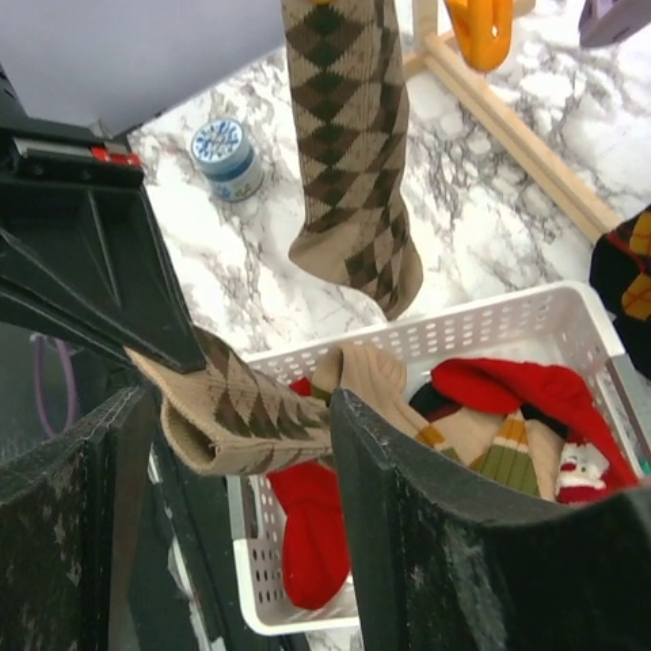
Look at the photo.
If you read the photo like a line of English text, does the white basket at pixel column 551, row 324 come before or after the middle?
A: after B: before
A

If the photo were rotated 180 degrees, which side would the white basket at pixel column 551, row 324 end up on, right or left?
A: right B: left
B

